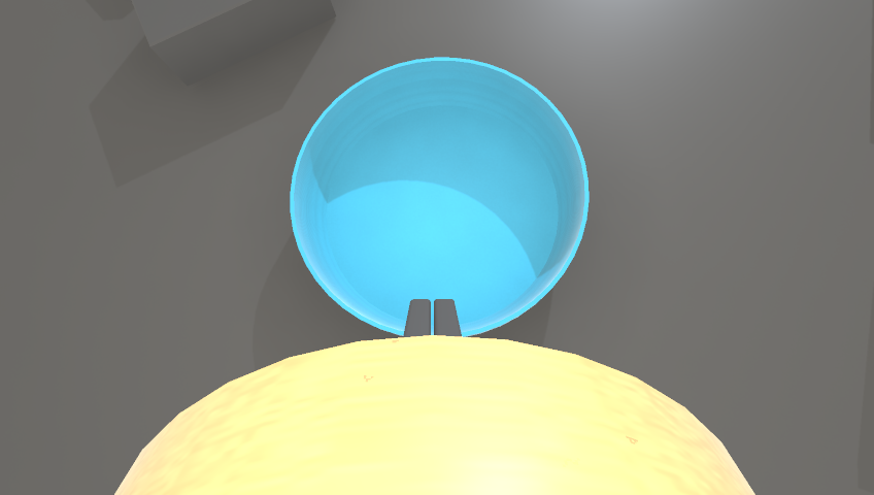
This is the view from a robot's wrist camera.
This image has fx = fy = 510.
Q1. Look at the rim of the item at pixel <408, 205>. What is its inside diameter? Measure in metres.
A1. 0.10

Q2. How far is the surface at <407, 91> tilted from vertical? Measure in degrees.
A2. 16

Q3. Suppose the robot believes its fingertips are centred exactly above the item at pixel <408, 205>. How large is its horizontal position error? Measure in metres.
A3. 0.05

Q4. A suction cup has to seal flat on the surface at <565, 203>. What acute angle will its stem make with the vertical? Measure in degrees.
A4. 68

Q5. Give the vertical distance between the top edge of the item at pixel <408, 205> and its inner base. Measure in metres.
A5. 0.02

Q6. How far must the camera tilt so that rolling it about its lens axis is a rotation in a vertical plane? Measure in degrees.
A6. 75

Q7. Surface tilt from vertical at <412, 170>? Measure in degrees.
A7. 90

